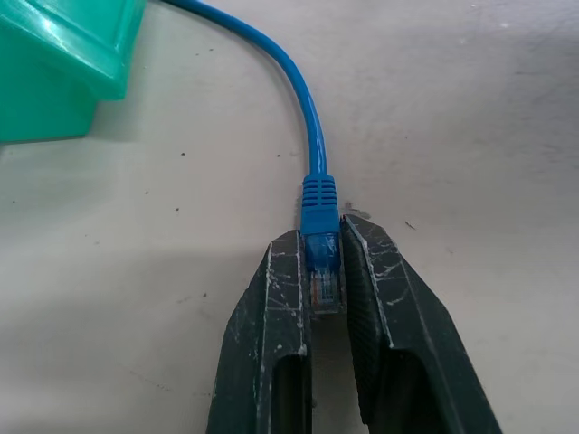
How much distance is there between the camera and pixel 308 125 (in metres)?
0.118

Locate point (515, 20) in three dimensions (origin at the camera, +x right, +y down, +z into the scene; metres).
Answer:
(0.093, -0.082, 0.145)

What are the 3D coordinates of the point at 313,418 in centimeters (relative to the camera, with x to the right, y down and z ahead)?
(0.5, 4.2, 7.4)

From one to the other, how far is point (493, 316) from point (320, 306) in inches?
1.72

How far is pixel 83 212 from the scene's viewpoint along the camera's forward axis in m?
0.112

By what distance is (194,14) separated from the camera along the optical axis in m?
0.161

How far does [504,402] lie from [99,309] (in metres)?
0.102

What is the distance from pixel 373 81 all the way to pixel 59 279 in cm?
12.3

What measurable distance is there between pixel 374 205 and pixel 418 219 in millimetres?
13

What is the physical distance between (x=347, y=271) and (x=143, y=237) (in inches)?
2.42

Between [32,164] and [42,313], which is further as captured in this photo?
[32,164]

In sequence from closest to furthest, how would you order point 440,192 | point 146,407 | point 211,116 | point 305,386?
1. point 305,386
2. point 146,407
3. point 440,192
4. point 211,116

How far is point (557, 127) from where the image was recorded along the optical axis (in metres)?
0.116

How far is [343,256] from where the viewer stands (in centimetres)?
9.2

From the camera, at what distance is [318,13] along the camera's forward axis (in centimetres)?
15.7

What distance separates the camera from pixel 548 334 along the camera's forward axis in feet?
0.280

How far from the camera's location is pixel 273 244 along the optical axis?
8.7 centimetres

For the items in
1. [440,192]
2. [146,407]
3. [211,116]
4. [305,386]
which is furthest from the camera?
[211,116]

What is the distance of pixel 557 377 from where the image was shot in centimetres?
8.1

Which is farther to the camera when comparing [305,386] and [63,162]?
[63,162]

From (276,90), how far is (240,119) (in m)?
0.019

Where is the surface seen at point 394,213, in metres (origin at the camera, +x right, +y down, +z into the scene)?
(0.030, -0.001, 0.103)

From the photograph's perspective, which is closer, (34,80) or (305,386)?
(305,386)
